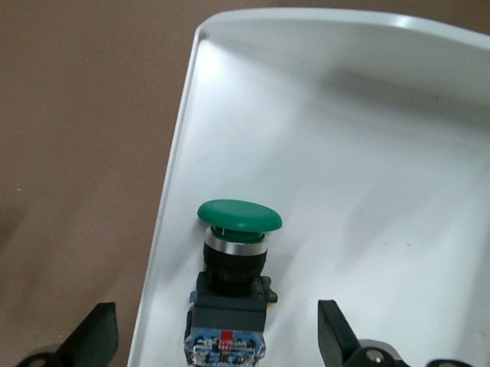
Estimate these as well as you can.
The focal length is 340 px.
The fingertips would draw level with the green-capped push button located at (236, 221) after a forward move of 0.03 meters.
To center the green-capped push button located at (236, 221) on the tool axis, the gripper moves 0.01 meters right and 0.04 meters up.
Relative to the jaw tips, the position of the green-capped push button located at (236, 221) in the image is higher.
